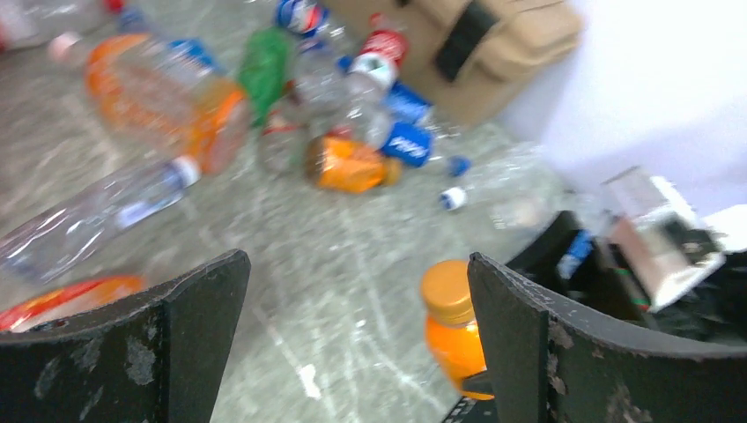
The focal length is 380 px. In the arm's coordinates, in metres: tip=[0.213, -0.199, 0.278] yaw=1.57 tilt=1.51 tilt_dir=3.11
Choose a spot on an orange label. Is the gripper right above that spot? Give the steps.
Orange label: at (353, 171)
Where the gripper would land: (252, 385)
Error right in the picture ~ 0.070 m
Error up in the picture ~ 0.242 m
Picture right, in the arm's axes = (cos(yaw), sin(yaw)) = (cos(1.57), sin(1.57)) = (0.001, 1.000)
Picture up, in the arm's axes = (-sin(yaw), cos(yaw)) = (-1.000, 0.001)
Move = error right * picture right + error up * picture up = 0.070 * (0.001, 1.000) + 0.242 * (-1.000, 0.001) = (-0.242, 0.070) m
Goal = tip + move = (0.213, -0.199) + (-0.242, 0.070) = (-0.029, -0.129) m
Length of the move = sqrt((-0.242)**2 + 0.070**2) = 0.252 m
Lined up (within 0.02 m)? 0.252 >= 0.02, so no
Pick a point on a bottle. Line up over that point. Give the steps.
Bottle: at (70, 231)
Where the gripper would land: (252, 385)
Error right in the picture ~ -0.177 m
Error up in the picture ~ 0.099 m
Picture right, in the arm's axes = (cos(yaw), sin(yaw)) = (cos(1.57), sin(1.57)) = (0.001, 1.000)
Picture up, in the arm's axes = (-sin(yaw), cos(yaw)) = (-1.000, 0.001)
Move = error right * picture right + error up * picture up = -0.177 * (0.001, 1.000) + 0.099 * (-1.000, 0.001) = (-0.099, -0.177) m
Goal = tip + move = (0.213, -0.199) + (-0.099, -0.177) = (0.114, -0.376) m
Length of the move = sqrt((-0.099)**2 + (-0.177)**2) = 0.203 m
Lined up already (within 0.02 m)? 0.203 >= 0.02, so no
